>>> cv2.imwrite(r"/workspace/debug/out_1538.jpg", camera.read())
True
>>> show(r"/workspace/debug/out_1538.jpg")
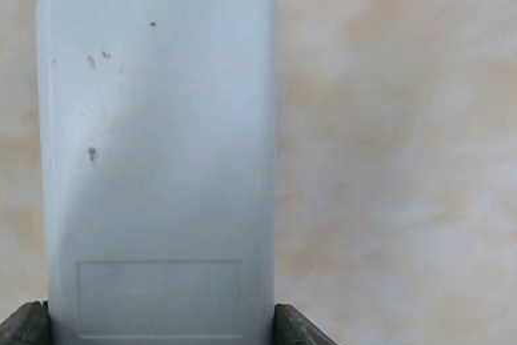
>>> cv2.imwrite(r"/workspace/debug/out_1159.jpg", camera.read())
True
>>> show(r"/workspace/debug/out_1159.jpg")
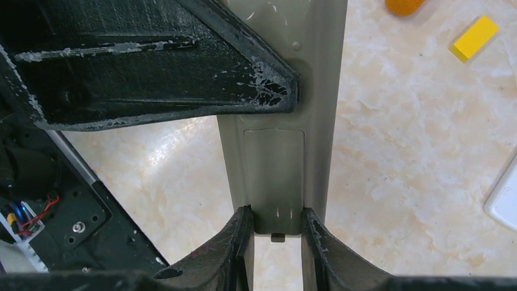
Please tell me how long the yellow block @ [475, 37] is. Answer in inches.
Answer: 2.2
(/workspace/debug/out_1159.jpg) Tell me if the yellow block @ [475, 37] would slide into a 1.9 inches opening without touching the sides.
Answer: Yes
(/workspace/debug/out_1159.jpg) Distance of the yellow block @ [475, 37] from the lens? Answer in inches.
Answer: 13.7
